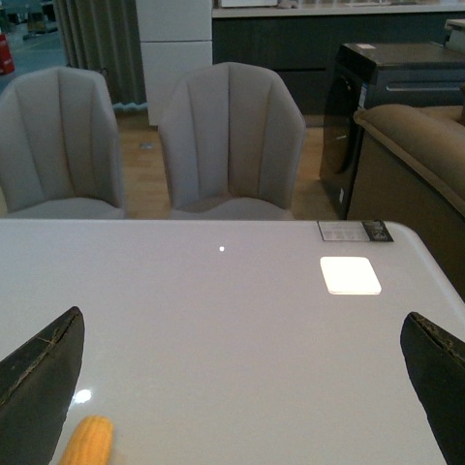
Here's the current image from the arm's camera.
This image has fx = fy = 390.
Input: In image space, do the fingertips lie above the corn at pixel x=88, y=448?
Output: yes
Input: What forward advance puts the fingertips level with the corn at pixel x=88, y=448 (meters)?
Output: 0.143m
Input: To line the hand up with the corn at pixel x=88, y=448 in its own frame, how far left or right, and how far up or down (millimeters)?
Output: left 127mm, then down 294mm
